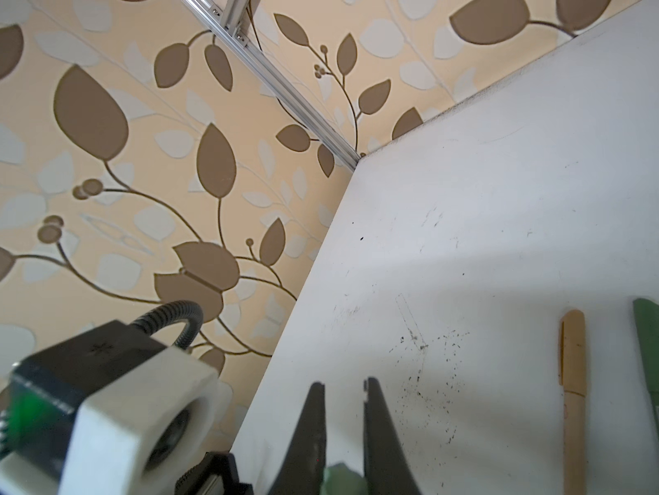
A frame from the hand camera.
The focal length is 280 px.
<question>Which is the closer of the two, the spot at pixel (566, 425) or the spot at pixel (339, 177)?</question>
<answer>The spot at pixel (566, 425)</answer>
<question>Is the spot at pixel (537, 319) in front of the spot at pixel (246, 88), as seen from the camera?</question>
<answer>Yep</answer>
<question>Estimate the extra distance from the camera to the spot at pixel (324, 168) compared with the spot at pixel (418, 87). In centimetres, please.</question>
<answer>Roughly 24.1 cm</answer>
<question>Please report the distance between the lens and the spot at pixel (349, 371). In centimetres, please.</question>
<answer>Roughly 37.3 cm</answer>
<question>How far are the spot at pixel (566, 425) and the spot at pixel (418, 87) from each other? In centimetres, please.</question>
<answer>Roughly 54.5 cm</answer>
